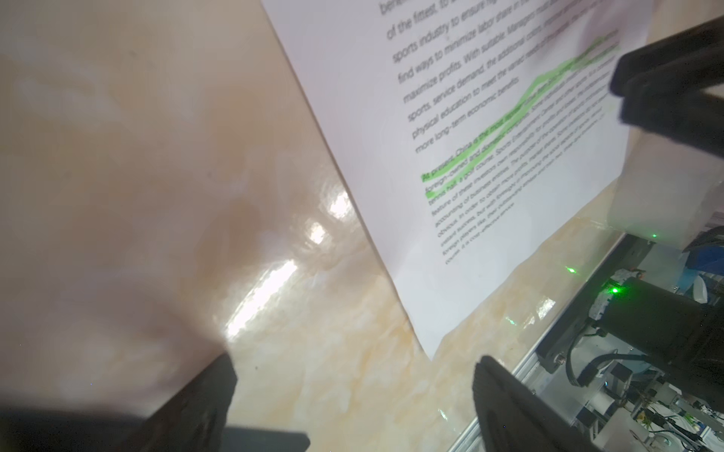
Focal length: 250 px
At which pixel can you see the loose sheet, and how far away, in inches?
[489, 156], 4.9 in

